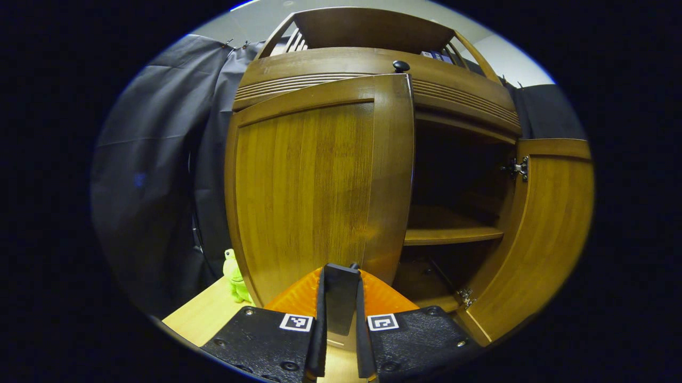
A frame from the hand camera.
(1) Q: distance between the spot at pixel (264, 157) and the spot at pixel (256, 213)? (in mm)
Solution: 86 mm
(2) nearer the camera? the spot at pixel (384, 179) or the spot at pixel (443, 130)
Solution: the spot at pixel (384, 179)
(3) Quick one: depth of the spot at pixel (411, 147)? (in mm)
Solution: 127 mm
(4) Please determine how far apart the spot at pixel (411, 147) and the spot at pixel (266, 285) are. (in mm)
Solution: 315 mm
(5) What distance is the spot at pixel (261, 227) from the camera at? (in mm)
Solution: 213 mm
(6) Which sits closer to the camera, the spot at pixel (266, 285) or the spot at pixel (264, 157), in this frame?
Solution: the spot at pixel (264, 157)
